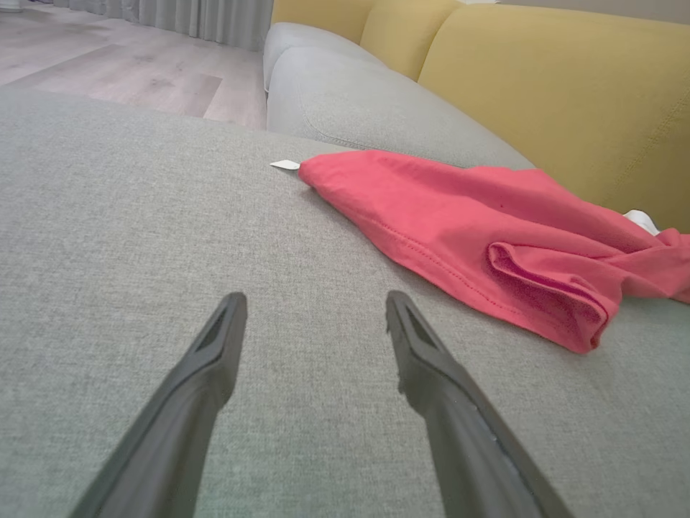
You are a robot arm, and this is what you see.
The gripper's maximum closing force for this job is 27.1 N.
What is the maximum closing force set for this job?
27.1 N
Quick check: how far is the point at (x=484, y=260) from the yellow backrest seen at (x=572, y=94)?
Looks like 31.2 inches.
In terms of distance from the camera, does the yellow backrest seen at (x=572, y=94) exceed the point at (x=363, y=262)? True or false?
true
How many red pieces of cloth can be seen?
There is one red piece of cloth.
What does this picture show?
A gripper is held over a grey sofa seat where a crumpled red cloth lies near yellow back cushions, with a pale wood-look floor and a grey curtain beyond.
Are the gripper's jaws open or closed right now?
The gripper is open.
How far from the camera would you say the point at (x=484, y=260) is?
Approximately 9.4 inches.
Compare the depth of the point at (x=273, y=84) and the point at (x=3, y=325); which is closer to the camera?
It looks like the point at (x=3, y=325) is nearer.
